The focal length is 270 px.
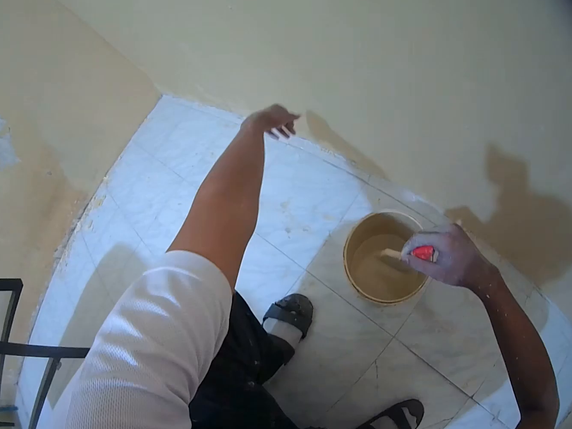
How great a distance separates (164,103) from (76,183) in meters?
0.675

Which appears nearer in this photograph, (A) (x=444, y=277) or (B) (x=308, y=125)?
(A) (x=444, y=277)

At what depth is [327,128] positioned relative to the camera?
70.3 cm

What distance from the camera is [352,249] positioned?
2.094 ft

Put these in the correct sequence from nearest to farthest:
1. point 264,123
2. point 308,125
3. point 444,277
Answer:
point 444,277 → point 264,123 → point 308,125

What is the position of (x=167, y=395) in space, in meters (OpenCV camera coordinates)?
(-0.067, 0.109, 0.119)

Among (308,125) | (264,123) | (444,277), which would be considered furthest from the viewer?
(308,125)

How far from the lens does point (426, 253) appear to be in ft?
1.062

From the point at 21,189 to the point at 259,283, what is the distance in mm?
1335

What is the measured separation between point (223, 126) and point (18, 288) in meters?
1.054

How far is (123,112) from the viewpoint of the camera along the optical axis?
3.938 feet

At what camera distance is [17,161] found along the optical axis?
30.30 inches

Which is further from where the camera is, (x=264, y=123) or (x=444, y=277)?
(x=264, y=123)

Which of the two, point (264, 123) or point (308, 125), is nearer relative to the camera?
point (264, 123)

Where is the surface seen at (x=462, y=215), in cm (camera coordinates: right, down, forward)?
(47.0, -0.6, 58.3)

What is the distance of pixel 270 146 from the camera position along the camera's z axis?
0.894 meters

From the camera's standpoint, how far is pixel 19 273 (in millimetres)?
953

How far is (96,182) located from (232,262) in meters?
1.395

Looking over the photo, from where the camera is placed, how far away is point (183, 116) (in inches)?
44.52

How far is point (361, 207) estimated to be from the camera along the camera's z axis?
711 millimetres

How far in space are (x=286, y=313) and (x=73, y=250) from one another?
4.295 ft

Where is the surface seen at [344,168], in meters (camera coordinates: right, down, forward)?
(0.177, -0.137, 0.774)

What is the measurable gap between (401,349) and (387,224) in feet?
1.021
